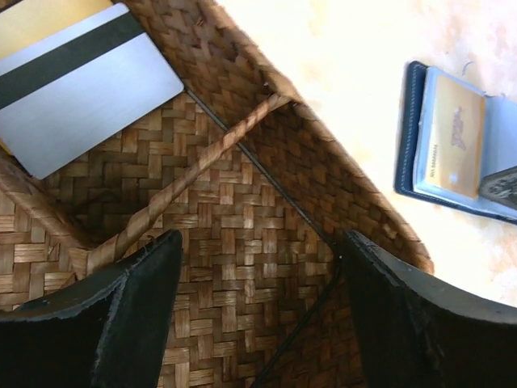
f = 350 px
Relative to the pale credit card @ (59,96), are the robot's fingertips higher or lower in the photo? lower
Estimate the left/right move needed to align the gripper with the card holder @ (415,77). right by 11.5 centimetres
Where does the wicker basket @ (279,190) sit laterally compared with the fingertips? right by 1.1 centimetres
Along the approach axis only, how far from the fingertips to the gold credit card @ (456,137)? 12.0 centimetres
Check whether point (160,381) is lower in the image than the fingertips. yes
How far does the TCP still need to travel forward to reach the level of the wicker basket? 5.8 centimetres
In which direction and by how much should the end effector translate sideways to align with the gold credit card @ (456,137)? right by 14.7 centimetres
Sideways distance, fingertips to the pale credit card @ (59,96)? left by 9.9 centimetres
